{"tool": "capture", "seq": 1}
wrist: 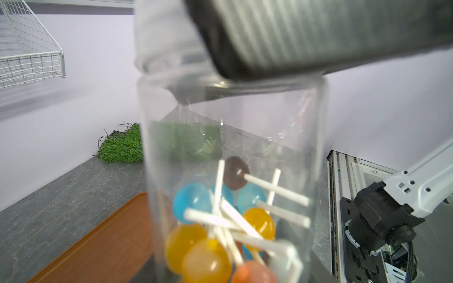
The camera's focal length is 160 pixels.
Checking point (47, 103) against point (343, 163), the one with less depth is point (47, 103).
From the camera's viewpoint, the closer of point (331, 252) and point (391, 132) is point (331, 252).
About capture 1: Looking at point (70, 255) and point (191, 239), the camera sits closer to point (191, 239).
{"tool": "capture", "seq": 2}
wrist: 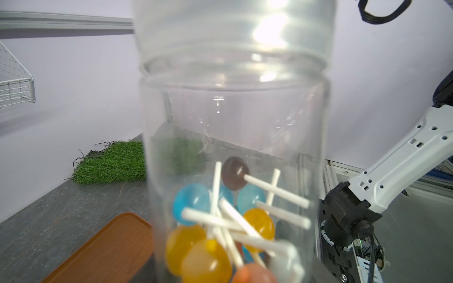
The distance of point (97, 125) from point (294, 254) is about 27.6 in.
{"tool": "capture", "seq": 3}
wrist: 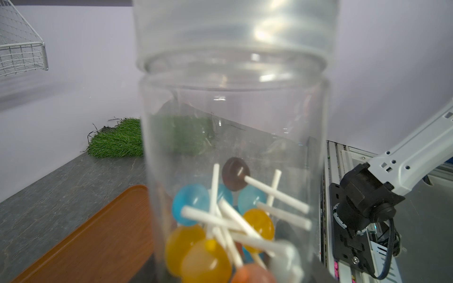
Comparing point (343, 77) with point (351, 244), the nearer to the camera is point (351, 244).
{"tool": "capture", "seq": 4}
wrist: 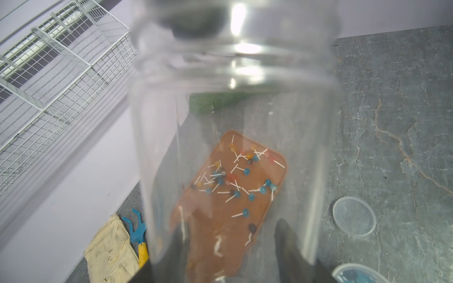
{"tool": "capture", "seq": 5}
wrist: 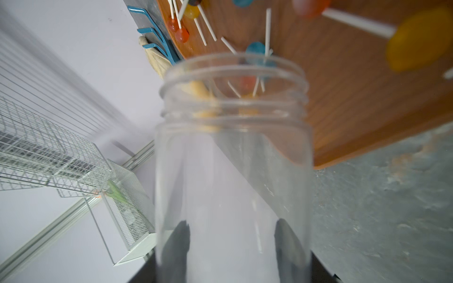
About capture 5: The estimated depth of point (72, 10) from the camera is 11.8 in.
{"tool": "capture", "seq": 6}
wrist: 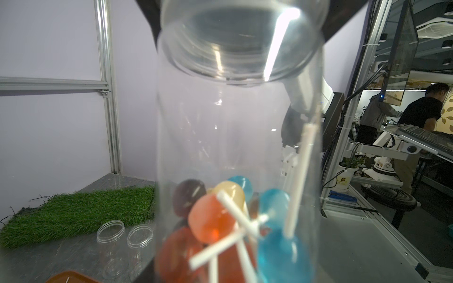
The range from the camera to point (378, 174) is 40.3 in.
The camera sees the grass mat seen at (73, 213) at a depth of 19.0 in.
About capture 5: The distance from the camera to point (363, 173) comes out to 4.8 in.
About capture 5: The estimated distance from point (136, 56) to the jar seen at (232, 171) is 19.8 in.
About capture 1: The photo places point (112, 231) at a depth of 13.4 in.
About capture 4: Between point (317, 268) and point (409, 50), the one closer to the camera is point (317, 268).
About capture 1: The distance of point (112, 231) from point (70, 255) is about 2.7 in.
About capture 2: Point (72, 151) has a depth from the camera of 19.8 in.
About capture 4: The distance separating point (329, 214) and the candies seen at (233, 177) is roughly 7.6 in.
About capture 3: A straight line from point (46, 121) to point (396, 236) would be 35.9 in long.
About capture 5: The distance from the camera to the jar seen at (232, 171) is 2.0 in.
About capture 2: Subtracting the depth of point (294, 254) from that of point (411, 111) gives 17.2 in.
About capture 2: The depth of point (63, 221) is 15.2 in.
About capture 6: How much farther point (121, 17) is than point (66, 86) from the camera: 3.7 in.
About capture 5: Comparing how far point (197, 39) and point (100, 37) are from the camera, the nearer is point (197, 39).
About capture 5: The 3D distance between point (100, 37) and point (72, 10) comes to 2.2 in.
